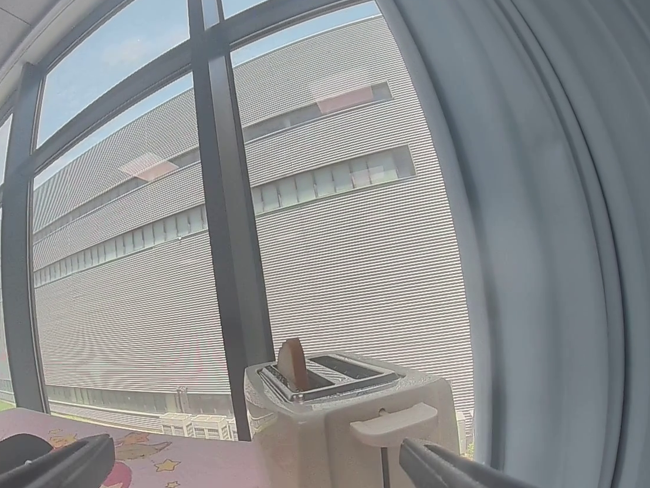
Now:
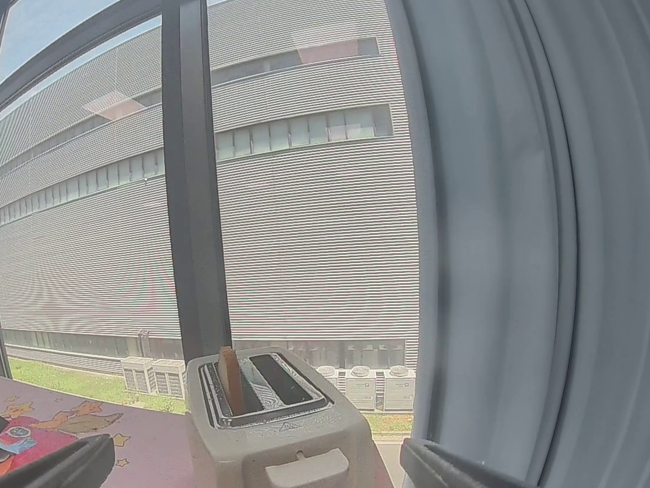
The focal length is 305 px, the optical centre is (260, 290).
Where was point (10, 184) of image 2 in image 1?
[52, 245]
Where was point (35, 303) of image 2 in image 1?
[78, 360]
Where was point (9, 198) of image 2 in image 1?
[51, 258]
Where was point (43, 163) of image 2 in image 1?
[85, 225]
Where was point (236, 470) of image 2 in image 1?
[318, 426]
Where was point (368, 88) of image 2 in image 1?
[386, 131]
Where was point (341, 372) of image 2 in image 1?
hidden
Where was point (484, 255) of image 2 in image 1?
[518, 258]
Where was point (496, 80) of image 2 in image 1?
[497, 97]
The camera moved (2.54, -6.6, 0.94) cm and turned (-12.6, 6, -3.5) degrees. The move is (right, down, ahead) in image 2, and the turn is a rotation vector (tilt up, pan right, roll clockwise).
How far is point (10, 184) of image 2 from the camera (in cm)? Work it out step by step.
Same point in image 1: (52, 245)
Lens distortion: too large to triangulate
Depth by eye ≈ 114.9 cm
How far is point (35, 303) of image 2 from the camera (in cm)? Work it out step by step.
Same point in image 1: (78, 360)
Lens distortion: too large to triangulate
Depth by eye ≈ 115.0 cm
